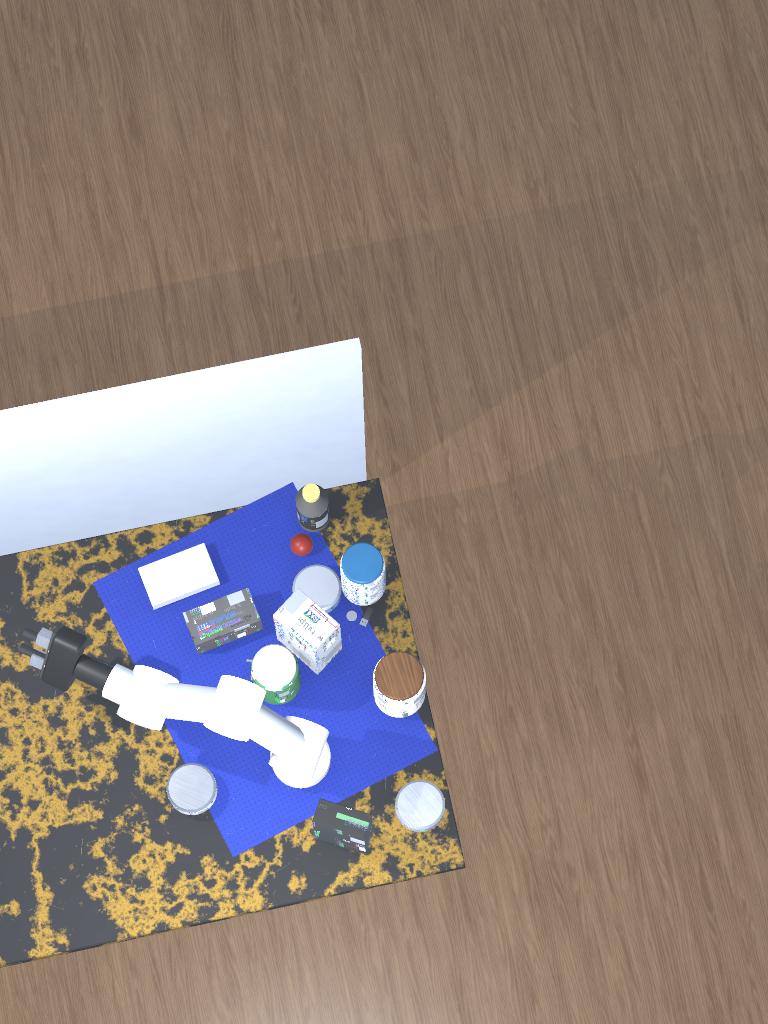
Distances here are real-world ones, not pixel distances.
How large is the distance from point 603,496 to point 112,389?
1.273 meters

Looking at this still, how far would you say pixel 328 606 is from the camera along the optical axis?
455.2 centimetres

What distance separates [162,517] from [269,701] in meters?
0.847

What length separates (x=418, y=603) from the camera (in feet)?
17.505

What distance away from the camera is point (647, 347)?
5.486 meters

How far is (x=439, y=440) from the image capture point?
17.820ft

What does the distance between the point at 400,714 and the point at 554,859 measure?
32.62 inches

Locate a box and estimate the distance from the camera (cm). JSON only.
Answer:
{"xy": [179, 576], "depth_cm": 457.5}

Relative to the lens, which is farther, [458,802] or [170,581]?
[458,802]

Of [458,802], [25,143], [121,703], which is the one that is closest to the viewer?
[121,703]

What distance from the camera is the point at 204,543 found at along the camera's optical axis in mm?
4619

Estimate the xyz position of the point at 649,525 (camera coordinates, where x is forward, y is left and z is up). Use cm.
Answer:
(537.9, -54.4, -2.8)

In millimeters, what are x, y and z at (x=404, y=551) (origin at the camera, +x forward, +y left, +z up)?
(5366, -42, -81)

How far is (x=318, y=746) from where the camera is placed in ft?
14.415

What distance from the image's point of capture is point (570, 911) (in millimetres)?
5161

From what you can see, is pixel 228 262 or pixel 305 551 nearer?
pixel 305 551

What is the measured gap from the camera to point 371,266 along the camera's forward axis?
218.08 inches

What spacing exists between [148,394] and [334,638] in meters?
0.540
